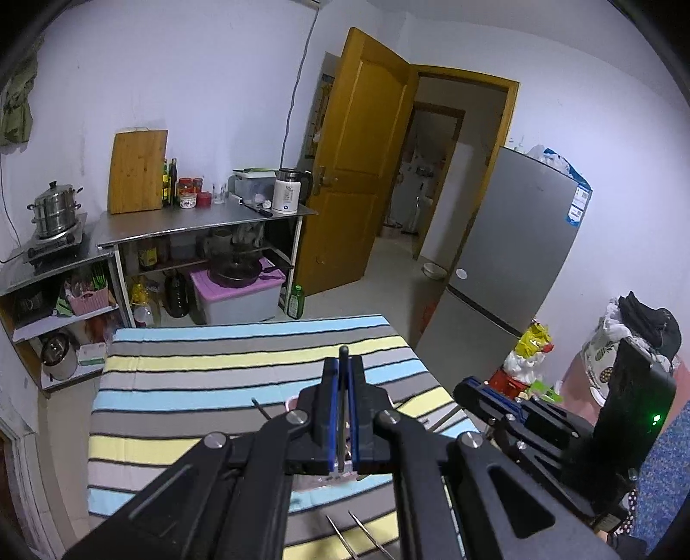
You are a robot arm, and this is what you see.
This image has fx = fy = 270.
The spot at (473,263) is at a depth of 117.1 centimetres.
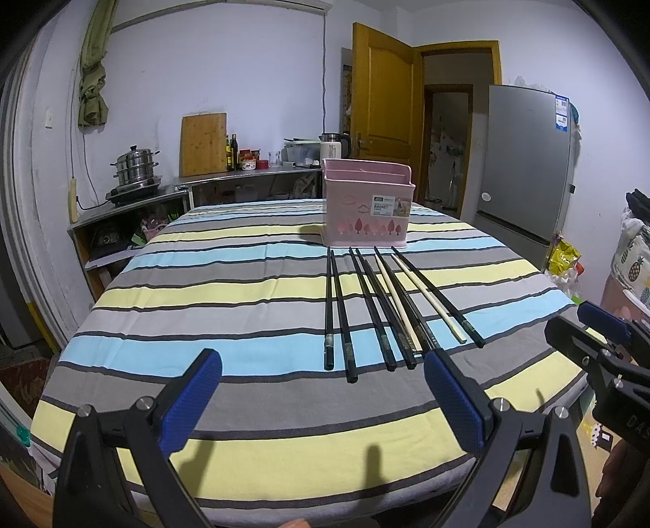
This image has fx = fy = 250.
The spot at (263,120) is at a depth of 152.5 centimetres.
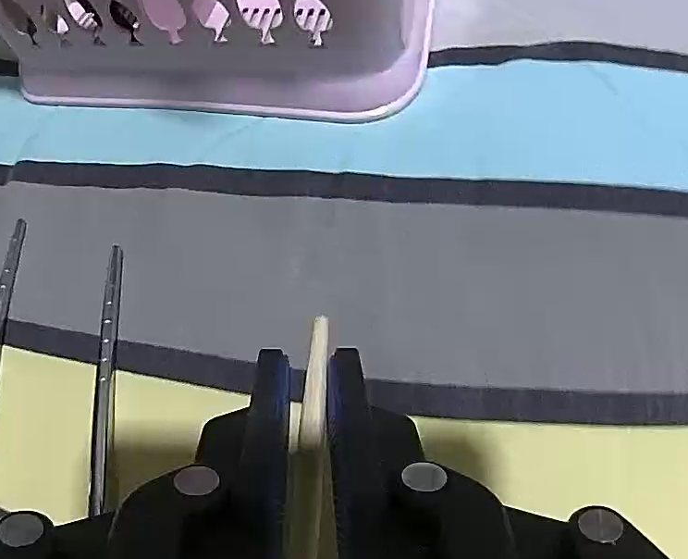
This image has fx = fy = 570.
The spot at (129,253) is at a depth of 14.4 centimetres.
